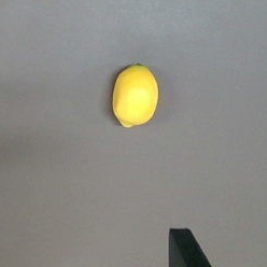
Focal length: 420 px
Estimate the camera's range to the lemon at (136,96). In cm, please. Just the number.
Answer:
57.5
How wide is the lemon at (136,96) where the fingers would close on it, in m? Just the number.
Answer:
0.065
